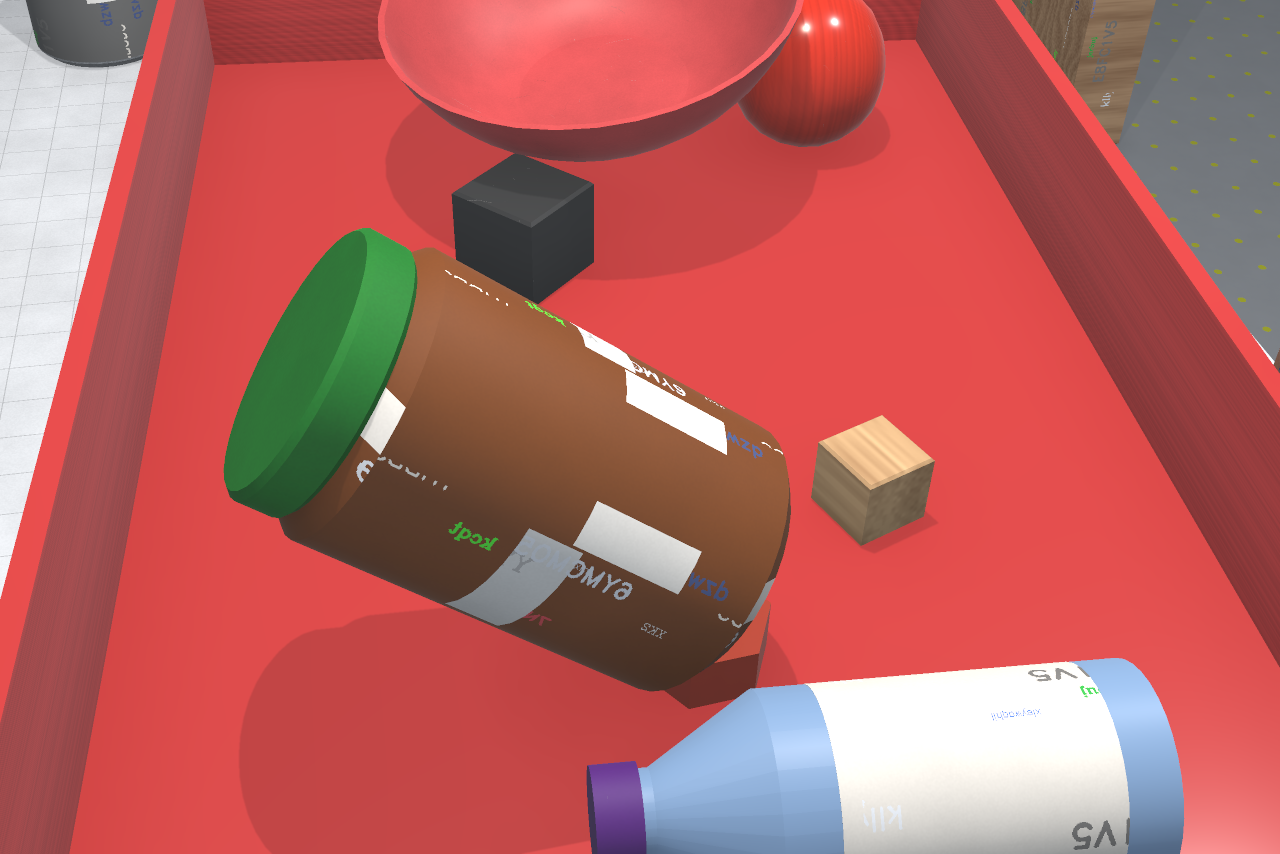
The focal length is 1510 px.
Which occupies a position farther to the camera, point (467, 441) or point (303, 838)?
point (303, 838)

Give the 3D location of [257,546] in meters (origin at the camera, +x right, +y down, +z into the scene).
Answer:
(-0.135, 0.042, 0.532)

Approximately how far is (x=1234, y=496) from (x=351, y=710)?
308 millimetres

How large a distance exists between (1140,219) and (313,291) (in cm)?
33.1

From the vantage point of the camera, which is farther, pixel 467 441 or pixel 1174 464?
pixel 1174 464

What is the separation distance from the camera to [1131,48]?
6.170 feet

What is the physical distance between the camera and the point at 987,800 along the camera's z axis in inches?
15.39

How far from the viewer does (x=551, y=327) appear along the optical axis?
0.407 metres

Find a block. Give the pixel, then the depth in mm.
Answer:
(871,479), 523 mm

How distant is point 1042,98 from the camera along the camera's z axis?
67.0cm

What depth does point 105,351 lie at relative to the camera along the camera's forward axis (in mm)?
519

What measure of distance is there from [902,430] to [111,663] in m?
0.301

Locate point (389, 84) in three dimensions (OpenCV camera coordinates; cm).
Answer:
(-13.1, -18.0, 79.2)

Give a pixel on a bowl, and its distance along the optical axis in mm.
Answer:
(582, 67), 715 mm

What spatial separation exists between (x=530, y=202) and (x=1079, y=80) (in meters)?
1.442

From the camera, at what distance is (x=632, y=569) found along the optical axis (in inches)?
15.92

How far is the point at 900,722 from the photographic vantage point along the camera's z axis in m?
0.399

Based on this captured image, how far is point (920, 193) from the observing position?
2.369 feet

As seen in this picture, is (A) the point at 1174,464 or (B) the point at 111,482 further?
(A) the point at 1174,464
